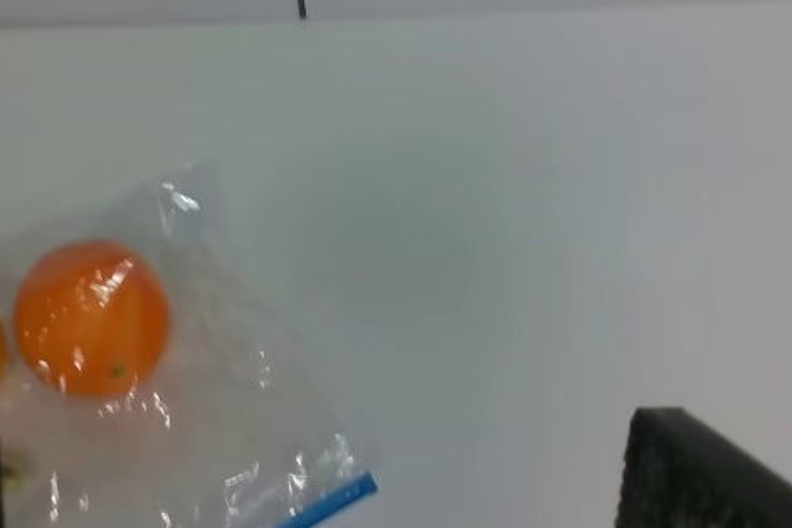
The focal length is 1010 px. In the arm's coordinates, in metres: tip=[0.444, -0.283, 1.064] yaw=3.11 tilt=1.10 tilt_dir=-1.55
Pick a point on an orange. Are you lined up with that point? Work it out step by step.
Orange: at (91, 308)
Where the gripper would land if lowered straight down: below the picture
Error right in the picture ≈ -0.120 m
Error up in the picture ≈ 0.226 m
Picture right, in the arm's axes = (cos(yaw), sin(yaw)) = (cos(3.11), sin(3.11)) = (-1.000, 0.032)
Picture up, in the arm's axes = (-sin(yaw), cos(yaw)) = (-0.032, -1.000)
Move = error right × picture right + error up × picture up = -0.120 × (-1.000, 0.032) + 0.226 × (-0.032, -1.000) = (0.113, -0.230) m
Target = tip + move = (0.444, -0.283) + (0.113, -0.230) = (0.557, -0.513) m
Length of the move = √(0.113² + (-0.230)²) = 0.256 m
Lined up (within 0.02 m)? 0.256 ≥ 0.02, so no
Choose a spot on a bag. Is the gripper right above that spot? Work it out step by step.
Bag: at (147, 493)
Where the gripper would land if lowered straight down: below the picture
Error right in the picture ≈ -0.098 m
Error up in the picture ≈ 0.153 m
Picture right, in the arm's axes = (cos(yaw), sin(yaw)) = (cos(3.11), sin(3.11)) = (-1.000, 0.032)
Picture up, in the arm's axes = (-sin(yaw), cos(yaw)) = (-0.032, -1.000)
Move = error right × picture right + error up × picture up = -0.098 × (-1.000, 0.032) + 0.153 × (-0.032, -1.000) = (0.093, -0.156) m
Target = tip + move = (0.444, -0.283) + (0.093, -0.156) = (0.537, -0.439) m
Length of the move = √(0.093² + (-0.156)²) = 0.182 m
Lined up (within 0.02 m)? 0.182 ≥ 0.02, so no
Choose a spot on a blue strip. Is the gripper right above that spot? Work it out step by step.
Blue strip: at (364, 486)
Where the gripper would land if lowered straight down: below the picture
Error right in the picture ≈ 0.001 m
Error up in the picture ≈ 0.148 m
Picture right, in the arm's axes = (cos(yaw), sin(yaw)) = (cos(3.11), sin(3.11)) = (-1.000, 0.032)
Picture up, in the arm's axes = (-sin(yaw), cos(yaw)) = (-0.032, -1.000)
Move = error right × picture right + error up × picture up = 0.001 × (-1.000, 0.032) + 0.148 × (-0.032, -1.000) = (-0.006, -0.148) m
Target = tip + move = (0.444, -0.283) + (-0.006, -0.148) = (0.438, -0.431) m
Length of the move = √((-0.006)² + (-0.148)²) = 0.148 m
Lined up (within 0.02 m)? 0.148 ≥ 0.02, so no
